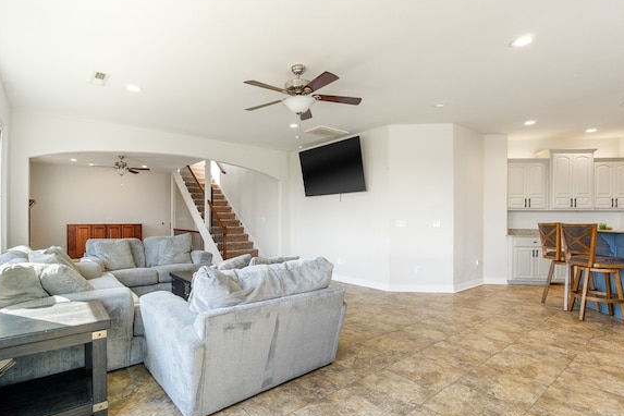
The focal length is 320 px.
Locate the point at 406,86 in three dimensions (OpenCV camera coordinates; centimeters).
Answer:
(108, -139, 375)

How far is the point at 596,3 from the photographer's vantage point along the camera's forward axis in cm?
233

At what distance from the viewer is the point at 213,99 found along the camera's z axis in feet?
13.4

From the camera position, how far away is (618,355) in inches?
118

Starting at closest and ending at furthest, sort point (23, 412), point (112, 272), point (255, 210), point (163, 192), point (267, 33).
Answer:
point (23, 412), point (267, 33), point (112, 272), point (255, 210), point (163, 192)

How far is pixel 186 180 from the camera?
9560 millimetres

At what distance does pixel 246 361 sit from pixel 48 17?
2914mm

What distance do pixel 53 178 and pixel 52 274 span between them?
8396 mm

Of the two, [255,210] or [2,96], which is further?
[255,210]

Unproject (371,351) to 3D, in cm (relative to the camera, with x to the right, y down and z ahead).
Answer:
(56, 135, 301)

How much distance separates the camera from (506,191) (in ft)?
20.0

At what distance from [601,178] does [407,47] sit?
219 inches

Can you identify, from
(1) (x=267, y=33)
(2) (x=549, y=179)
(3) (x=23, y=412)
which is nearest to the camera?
(3) (x=23, y=412)

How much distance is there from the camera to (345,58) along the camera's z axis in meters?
3.03

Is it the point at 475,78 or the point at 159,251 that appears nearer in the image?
the point at 475,78

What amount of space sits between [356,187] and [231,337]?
422 cm

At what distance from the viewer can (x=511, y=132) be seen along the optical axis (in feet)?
19.4

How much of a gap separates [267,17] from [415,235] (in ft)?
13.4

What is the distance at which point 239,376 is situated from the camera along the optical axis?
207 cm

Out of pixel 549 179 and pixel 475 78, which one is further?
pixel 549 179

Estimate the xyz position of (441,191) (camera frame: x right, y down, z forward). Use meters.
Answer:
(2.13, -0.27, 5.36)

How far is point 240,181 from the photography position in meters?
8.92

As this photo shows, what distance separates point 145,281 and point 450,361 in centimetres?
417
